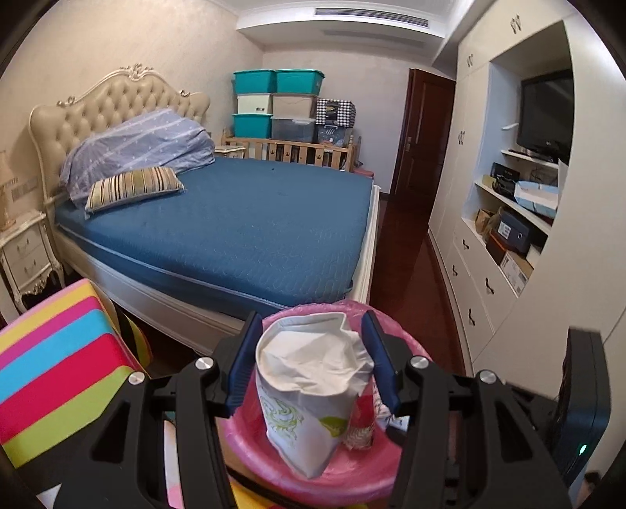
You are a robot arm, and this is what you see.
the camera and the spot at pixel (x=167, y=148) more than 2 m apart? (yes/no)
no

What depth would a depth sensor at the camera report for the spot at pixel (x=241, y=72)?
2.38 m or so.

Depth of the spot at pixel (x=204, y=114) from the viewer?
The spot at pixel (x=204, y=114) sits about 2.27 m away.

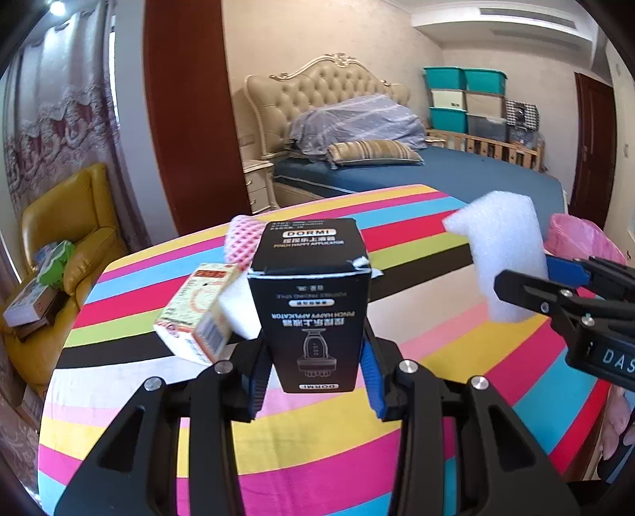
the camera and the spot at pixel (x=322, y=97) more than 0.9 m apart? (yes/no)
yes

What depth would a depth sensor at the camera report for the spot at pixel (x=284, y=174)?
1.75 m or so.

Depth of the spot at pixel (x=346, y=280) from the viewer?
The spot at pixel (x=346, y=280) sits about 0.07 m away.

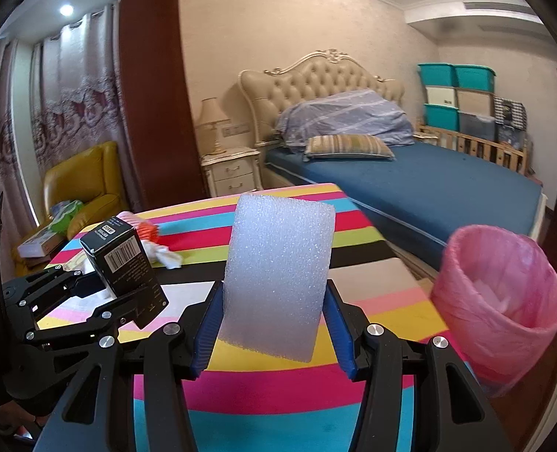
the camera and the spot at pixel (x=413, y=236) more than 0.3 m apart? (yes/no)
yes

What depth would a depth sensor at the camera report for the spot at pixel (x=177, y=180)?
0.82 m or so.

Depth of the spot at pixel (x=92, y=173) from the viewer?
The spot at pixel (x=92, y=173) sits about 1.23 m away.

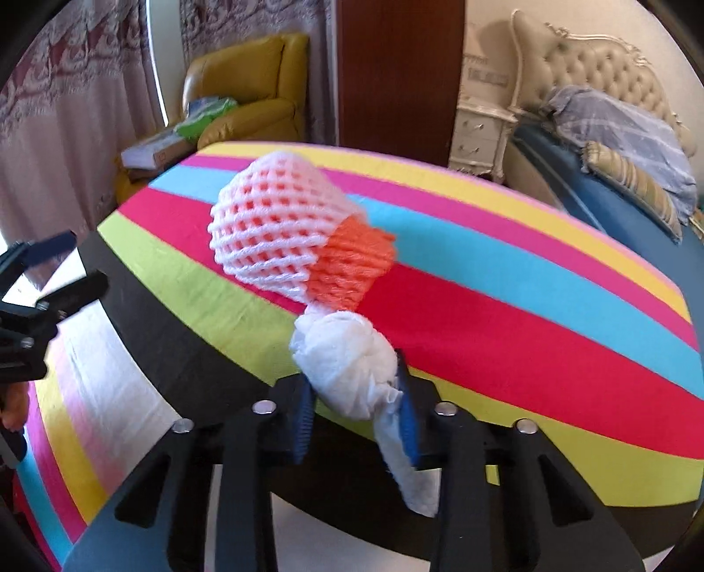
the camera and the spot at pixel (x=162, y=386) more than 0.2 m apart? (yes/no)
no

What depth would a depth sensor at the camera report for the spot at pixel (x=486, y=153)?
1.20 m or so.

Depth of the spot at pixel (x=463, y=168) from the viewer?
The spot at pixel (x=463, y=168) sits about 1.28 m away.

